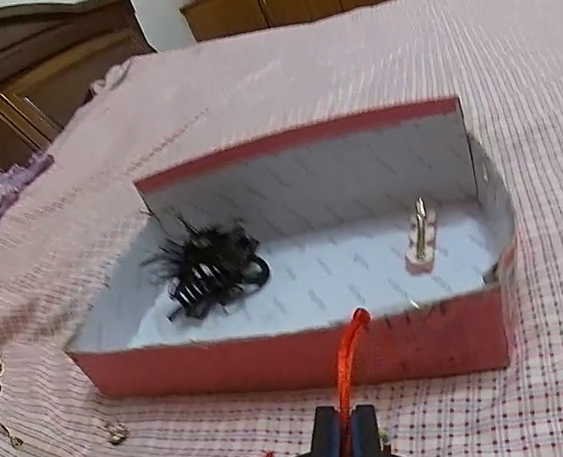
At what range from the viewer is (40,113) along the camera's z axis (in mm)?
1156

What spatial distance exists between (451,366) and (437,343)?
0.017 meters

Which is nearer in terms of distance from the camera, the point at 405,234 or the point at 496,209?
the point at 496,209

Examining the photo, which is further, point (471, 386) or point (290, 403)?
point (290, 403)

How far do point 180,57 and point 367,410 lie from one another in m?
1.292

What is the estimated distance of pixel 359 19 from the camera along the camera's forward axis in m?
1.019

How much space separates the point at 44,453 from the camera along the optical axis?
260 millimetres

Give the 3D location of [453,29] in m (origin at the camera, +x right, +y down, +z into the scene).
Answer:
(0.269, -0.340, 0.684)

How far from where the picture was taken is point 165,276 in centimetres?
39.1

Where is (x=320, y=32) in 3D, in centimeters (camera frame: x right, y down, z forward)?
(7.7, -45.8, 101.4)

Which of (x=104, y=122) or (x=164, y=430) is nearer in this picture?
(x=164, y=430)

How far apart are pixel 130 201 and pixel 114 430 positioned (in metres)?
0.381

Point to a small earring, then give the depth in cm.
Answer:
(115, 432), 25.8 cm

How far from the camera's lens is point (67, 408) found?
0.975 ft

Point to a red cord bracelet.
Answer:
(350,352)

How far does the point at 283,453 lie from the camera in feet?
0.653

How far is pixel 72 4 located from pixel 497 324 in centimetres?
173.9

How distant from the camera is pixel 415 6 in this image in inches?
36.91

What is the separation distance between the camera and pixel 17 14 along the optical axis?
46.70 inches
